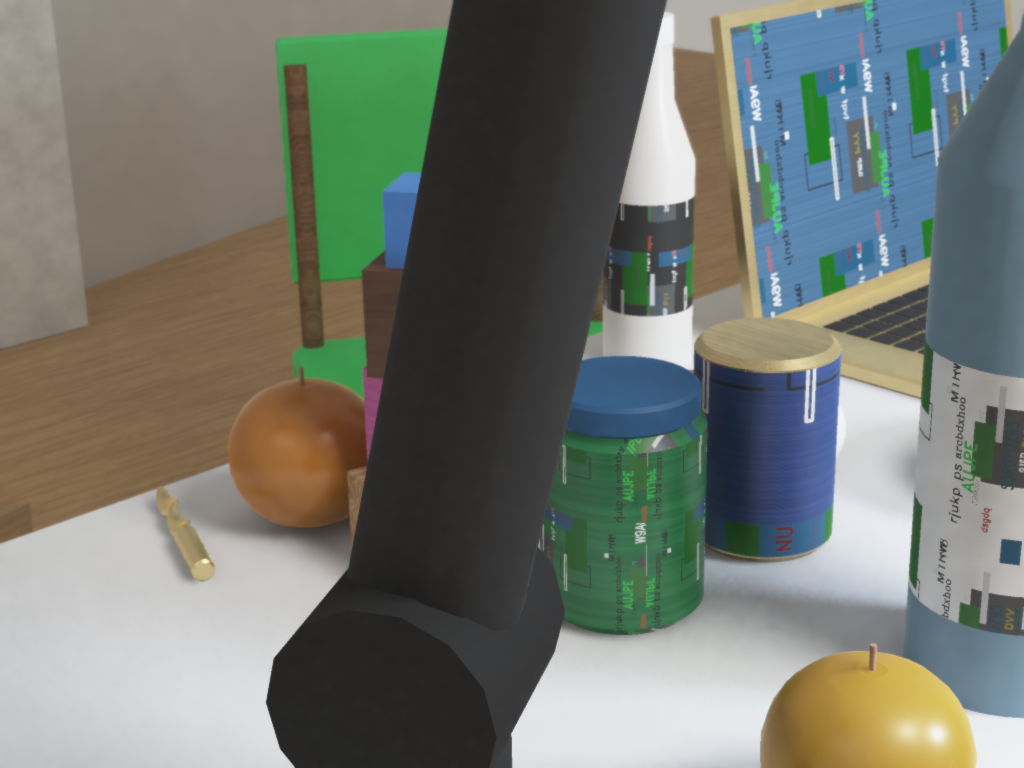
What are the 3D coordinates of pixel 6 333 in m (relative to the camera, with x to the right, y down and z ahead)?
(-1.062, -0.106, 3.573)

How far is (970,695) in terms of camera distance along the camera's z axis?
0.733 m

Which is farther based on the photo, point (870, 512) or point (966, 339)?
point (870, 512)

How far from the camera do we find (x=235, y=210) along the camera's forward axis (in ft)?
14.339

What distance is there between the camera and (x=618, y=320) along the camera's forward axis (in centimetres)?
112.6

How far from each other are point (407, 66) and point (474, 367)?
1.645 meters

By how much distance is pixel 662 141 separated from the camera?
1.081m

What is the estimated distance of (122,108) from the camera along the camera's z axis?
13.029 ft

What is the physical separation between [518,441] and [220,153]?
3900 millimetres

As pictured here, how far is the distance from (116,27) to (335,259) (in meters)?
2.005

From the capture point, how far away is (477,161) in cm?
46.6

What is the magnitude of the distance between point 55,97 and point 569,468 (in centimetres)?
297.6

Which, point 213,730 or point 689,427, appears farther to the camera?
point 689,427

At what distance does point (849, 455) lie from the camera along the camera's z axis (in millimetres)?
996

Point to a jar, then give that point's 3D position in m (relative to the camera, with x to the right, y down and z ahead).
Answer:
[630, 497], at (0.054, 0.051, 0.771)

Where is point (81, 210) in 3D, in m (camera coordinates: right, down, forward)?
(-0.992, -0.400, 3.918)

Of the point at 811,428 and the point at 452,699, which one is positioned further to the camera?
the point at 811,428

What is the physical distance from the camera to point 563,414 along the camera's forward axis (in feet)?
1.676
